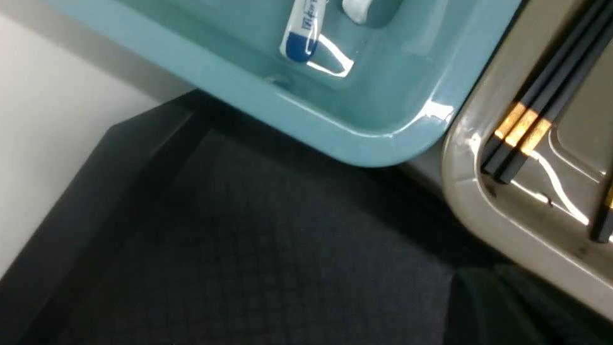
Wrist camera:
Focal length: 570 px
The camera sees pixel [210, 207] at a depth of 30.5 centimeters.
Comparing pixel [63, 21] with pixel [588, 288], the nearer to the camera is pixel [588, 288].
In terms of distance to the camera, between pixel [477, 172] and pixel [75, 96] the larger belongs to pixel [75, 96].
The distance between the lens and pixel [484, 14] is 21.9 centimeters.
The estimated depth of pixel [81, 196] from the camera is 27.7 centimeters.
The vector from pixel [484, 14] to pixel [63, 21] has a length of 21.5 centimeters.
